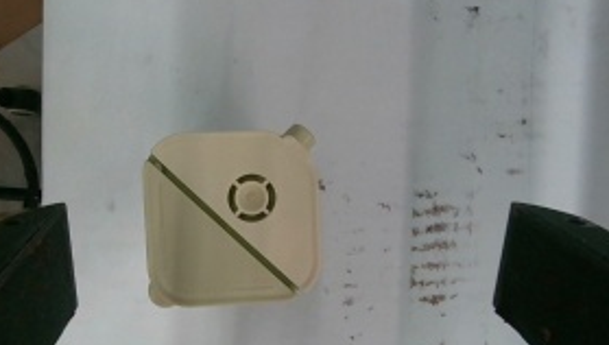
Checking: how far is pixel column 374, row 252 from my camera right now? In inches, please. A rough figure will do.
~12in

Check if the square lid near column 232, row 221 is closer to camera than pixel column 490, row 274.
Yes

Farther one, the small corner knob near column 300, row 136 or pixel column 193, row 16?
Pixel column 193, row 16

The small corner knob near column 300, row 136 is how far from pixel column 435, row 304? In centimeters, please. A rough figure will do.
~19cm

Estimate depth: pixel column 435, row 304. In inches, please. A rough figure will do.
~12in

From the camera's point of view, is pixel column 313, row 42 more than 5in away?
Yes

